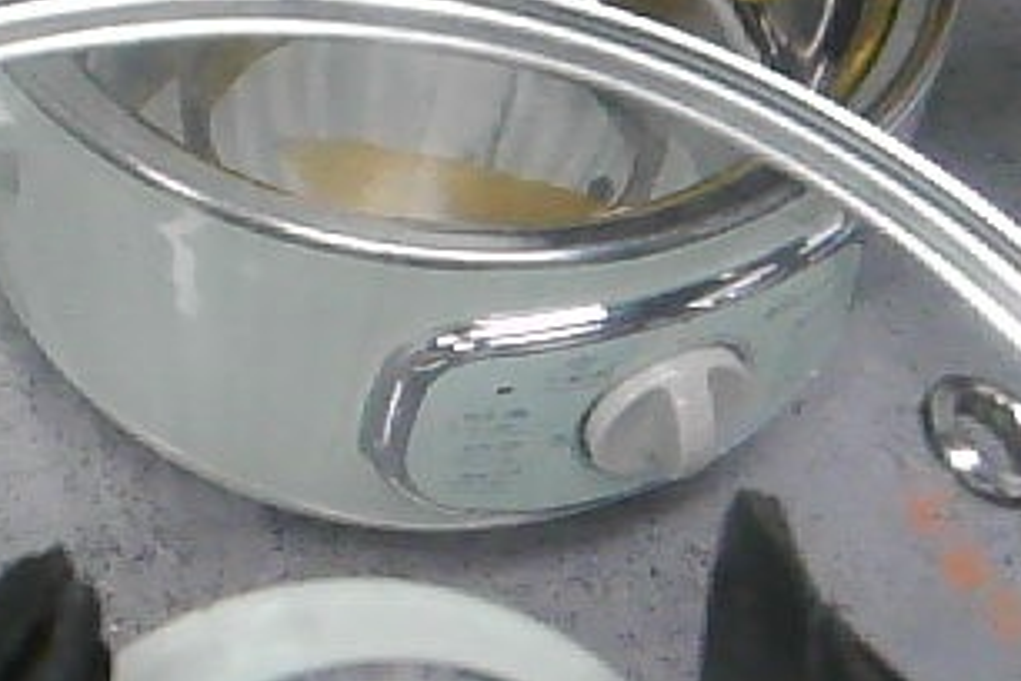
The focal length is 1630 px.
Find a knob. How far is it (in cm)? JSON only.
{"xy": [672, 412], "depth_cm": 34.7}
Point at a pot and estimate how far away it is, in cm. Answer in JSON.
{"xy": [405, 292], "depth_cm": 32.2}
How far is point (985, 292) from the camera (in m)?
0.179
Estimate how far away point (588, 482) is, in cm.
37.0
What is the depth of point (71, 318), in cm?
38.3
